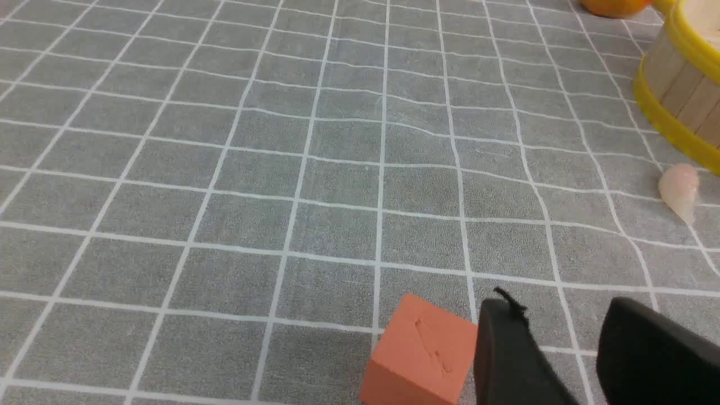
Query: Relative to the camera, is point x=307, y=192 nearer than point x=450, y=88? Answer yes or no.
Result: Yes.
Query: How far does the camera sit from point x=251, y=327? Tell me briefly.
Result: From where the picture was taken, point x=251, y=327 is about 0.221 m away.
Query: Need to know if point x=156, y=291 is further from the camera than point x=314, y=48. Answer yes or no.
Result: No.
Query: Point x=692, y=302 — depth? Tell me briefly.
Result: Point x=692, y=302 lies at roughly 0.265 m from the camera.
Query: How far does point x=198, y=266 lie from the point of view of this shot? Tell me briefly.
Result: The camera is separated from point x=198, y=266 by 0.240 m.
